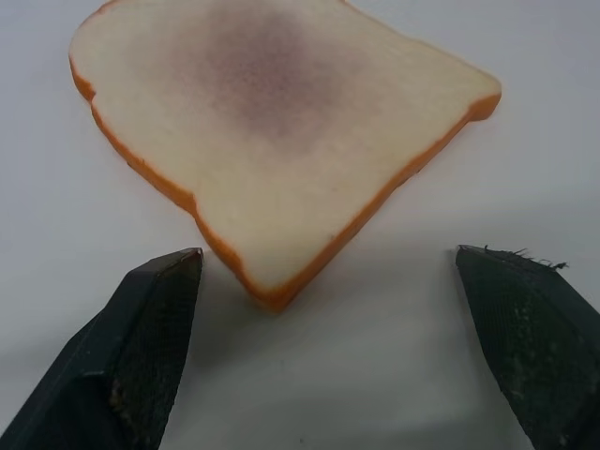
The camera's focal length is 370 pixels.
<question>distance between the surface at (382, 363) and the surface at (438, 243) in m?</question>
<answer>Approximately 0.038 meters</answer>
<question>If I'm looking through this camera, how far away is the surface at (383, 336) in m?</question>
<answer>Approximately 0.099 meters</answer>
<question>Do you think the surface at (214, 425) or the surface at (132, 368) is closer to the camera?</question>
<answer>The surface at (132, 368)</answer>
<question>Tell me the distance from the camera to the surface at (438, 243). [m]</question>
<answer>Approximately 0.109 meters</answer>
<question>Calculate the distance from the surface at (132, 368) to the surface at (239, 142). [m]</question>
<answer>Approximately 0.065 meters</answer>
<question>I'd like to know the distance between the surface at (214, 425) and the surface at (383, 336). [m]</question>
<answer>Approximately 0.048 meters</answer>
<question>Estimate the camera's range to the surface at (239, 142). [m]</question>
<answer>Approximately 0.105 meters</answer>
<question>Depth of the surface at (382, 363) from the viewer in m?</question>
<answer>Approximately 0.096 meters</answer>
